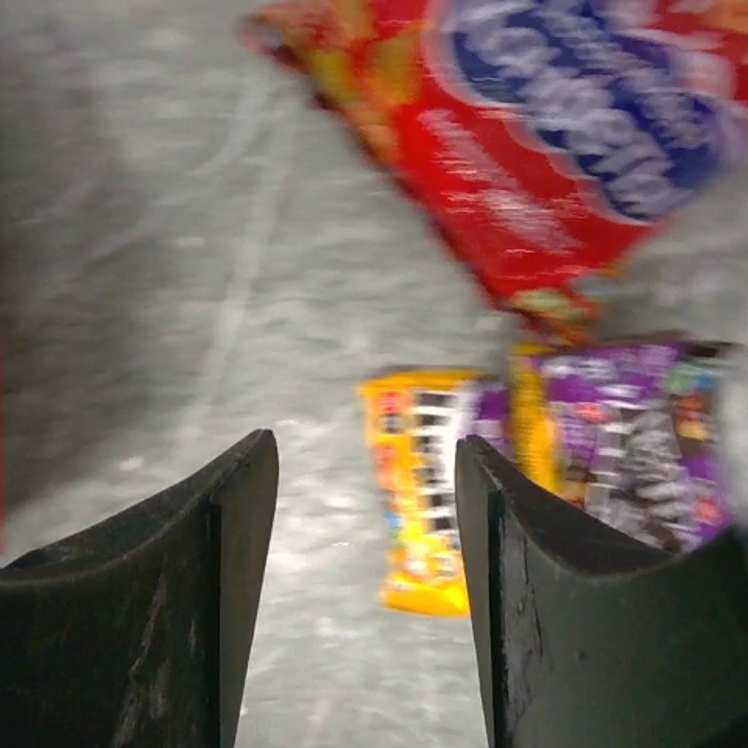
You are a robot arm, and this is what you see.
Operator: Find a yellow packet and give the pixel.
Robot: 418,485
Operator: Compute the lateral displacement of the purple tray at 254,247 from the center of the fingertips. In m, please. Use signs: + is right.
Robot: Not in view.
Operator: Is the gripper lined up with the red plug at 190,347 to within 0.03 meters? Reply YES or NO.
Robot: Not visible.
